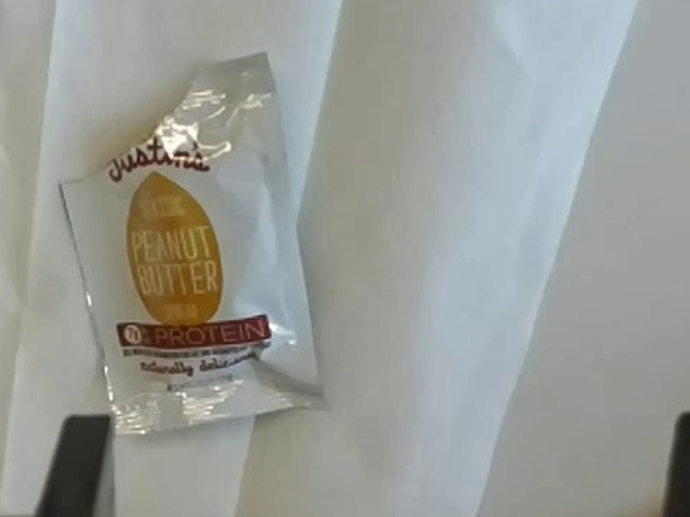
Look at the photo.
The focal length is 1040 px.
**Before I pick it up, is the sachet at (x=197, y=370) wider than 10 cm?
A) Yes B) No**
B

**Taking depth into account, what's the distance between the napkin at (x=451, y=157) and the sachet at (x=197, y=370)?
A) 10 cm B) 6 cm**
A

